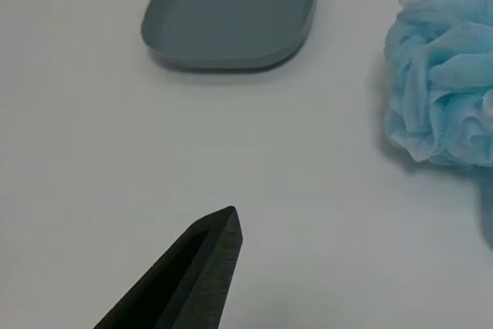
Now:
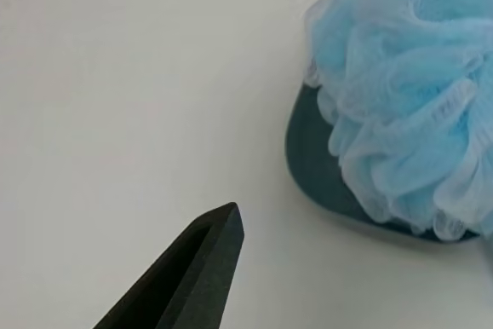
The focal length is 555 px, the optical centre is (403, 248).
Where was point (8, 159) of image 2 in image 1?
out of view
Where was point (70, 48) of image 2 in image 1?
out of view
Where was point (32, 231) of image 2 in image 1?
out of view
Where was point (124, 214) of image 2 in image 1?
[14, 112]
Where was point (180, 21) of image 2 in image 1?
out of view
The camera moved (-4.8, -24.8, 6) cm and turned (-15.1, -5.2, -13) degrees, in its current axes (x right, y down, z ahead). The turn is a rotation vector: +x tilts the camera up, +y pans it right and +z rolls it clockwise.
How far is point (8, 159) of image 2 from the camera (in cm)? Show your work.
Same point in image 1: out of view, so can't triangulate
Estimated depth ≈ 34.1 cm
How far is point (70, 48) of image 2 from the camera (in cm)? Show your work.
Same point in image 1: out of view, so can't triangulate
Estimated depth ≈ 35.8 cm
